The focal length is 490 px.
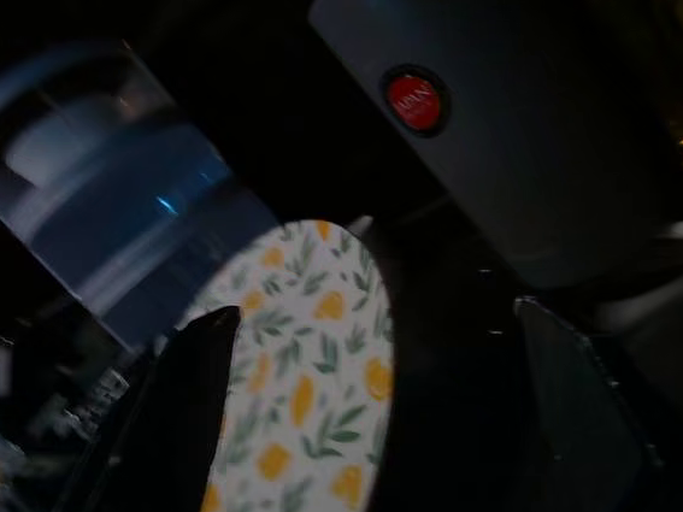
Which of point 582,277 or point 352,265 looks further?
point 582,277

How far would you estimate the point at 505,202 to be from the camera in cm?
29.2

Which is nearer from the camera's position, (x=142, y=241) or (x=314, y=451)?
(x=314, y=451)

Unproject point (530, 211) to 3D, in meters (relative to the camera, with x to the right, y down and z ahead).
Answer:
(0.113, -0.027, 0.290)

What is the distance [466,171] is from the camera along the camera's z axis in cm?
28.9

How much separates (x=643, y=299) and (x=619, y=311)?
16 millimetres

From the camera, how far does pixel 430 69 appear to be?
26.0cm

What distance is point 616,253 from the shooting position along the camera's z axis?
294mm

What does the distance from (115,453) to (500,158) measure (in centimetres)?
25.6

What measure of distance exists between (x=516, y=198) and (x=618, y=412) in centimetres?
23.2

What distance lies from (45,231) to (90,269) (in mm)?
59

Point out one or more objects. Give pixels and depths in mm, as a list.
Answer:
- plate (306, 418): 224 mm

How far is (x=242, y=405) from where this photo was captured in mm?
257

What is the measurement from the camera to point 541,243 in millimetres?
299

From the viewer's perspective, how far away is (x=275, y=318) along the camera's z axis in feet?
0.881

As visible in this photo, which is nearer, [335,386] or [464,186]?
[335,386]

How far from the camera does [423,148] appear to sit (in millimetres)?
293

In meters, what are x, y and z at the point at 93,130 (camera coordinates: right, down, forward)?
(-0.257, -0.130, 0.499)
